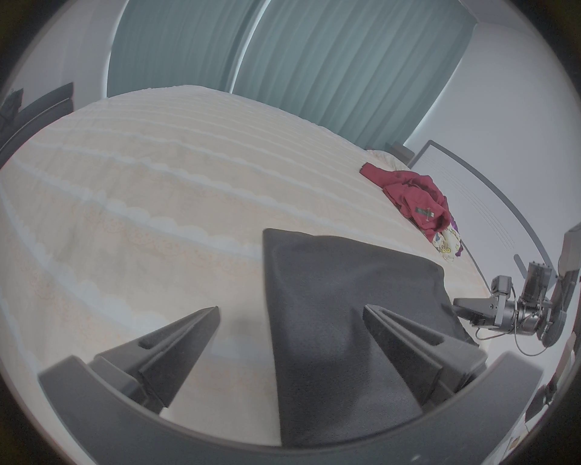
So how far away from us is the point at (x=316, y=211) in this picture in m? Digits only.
0.211
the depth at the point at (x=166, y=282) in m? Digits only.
0.085
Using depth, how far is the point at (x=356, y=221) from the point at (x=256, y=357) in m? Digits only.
0.225
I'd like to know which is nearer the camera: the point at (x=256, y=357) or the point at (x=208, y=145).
point at (x=256, y=357)
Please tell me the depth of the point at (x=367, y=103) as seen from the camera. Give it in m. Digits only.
1.085
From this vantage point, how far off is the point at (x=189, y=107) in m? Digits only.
0.334
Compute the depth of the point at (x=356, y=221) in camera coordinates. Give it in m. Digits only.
0.240
